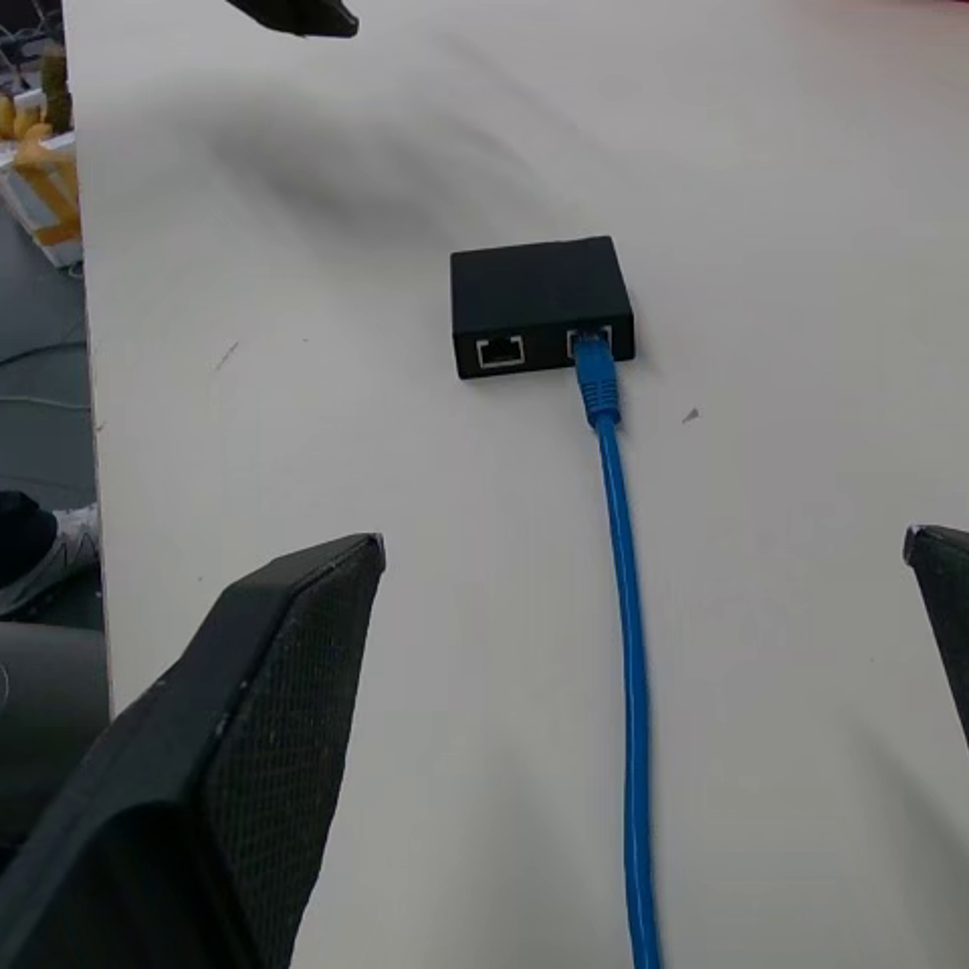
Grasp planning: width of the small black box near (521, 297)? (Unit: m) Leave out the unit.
0.053
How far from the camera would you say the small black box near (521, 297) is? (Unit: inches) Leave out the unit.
9.7
